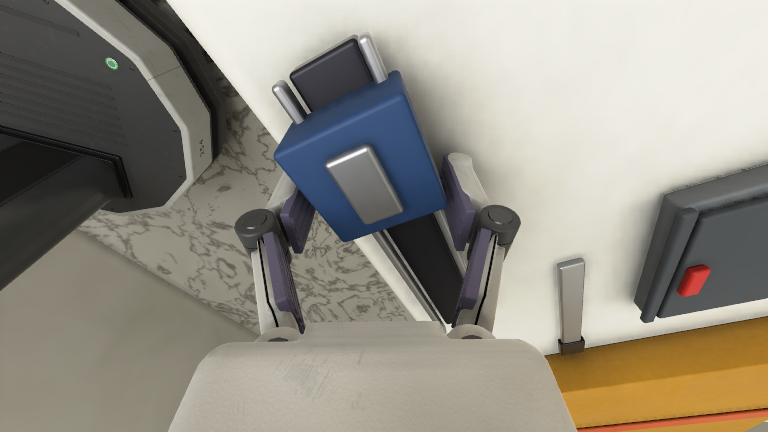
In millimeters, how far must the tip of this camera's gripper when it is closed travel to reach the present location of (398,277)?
100

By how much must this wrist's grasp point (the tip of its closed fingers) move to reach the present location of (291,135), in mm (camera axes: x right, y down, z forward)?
(-32, -15, -36)

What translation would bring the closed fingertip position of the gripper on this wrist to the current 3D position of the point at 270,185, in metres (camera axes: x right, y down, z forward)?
(-0.425, -0.100, 0.881)

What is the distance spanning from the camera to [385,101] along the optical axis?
0.082 meters

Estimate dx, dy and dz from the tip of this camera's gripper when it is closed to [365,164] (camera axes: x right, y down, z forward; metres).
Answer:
(-0.004, -0.002, -0.045)

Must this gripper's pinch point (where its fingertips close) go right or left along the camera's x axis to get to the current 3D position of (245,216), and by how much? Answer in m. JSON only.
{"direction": "left", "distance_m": 0.050}

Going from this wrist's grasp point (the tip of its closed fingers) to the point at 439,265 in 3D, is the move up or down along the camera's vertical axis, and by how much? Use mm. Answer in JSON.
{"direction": "down", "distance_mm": 48}

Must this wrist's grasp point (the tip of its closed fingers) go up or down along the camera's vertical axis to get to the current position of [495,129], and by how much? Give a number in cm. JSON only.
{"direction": "up", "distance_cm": 2.8}

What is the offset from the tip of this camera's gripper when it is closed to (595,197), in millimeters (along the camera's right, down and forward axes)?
(130, 4, 27)

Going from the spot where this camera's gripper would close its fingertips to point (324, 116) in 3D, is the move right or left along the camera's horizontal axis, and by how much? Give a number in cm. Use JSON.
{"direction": "left", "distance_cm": 1.9}

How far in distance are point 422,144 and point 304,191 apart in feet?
0.155

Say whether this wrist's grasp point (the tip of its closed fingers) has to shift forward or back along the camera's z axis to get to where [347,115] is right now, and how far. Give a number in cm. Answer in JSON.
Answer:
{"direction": "back", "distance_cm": 4.9}

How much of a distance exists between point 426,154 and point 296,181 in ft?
0.159

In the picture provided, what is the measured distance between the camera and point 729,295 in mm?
195

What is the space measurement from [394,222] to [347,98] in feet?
0.171

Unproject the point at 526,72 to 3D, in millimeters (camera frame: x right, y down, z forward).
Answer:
(61, -62, 116)

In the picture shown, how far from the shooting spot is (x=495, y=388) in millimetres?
48

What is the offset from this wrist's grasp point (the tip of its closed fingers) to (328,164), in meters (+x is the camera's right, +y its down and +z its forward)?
(-0.016, -0.002, -0.044)

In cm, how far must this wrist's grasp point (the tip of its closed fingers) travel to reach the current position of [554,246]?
14.0

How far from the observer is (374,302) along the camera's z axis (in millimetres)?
1567
